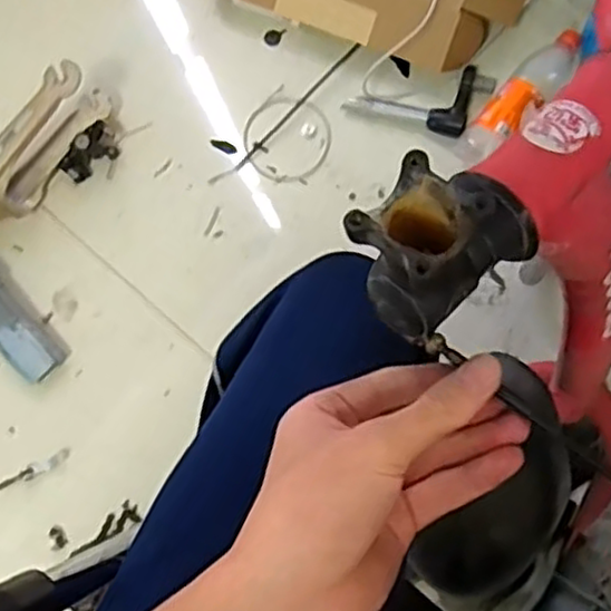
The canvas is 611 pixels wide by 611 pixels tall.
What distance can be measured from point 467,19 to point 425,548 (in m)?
0.72

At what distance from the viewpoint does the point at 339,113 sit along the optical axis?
104.6cm

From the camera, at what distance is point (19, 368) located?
99.9cm

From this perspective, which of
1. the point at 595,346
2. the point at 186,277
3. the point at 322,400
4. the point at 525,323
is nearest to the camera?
the point at 322,400

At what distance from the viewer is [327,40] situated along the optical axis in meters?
1.07

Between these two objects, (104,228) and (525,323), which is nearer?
(525,323)

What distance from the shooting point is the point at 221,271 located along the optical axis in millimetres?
1035

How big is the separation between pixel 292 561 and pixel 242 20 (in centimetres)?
94.3

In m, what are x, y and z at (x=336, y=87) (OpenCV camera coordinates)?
(0.042, -0.299, 1.055)

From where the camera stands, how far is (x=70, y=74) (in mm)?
982

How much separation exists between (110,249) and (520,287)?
54.0 cm

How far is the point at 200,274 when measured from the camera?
103.9 cm

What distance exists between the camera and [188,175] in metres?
1.06

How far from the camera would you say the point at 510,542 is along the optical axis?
575 millimetres

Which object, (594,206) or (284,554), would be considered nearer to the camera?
(284,554)

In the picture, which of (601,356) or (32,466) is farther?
(32,466)

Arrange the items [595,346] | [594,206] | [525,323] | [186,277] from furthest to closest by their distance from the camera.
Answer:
[186,277]
[525,323]
[595,346]
[594,206]

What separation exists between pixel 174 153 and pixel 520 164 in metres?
0.80

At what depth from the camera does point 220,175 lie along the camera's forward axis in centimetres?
105.8

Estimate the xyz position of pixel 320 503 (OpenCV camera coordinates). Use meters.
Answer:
(0.006, 0.074, 0.296)

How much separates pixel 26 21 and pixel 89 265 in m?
0.37

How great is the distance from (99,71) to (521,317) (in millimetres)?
668

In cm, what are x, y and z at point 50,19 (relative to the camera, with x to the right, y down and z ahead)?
(-35.7, -40.2, 109.8)
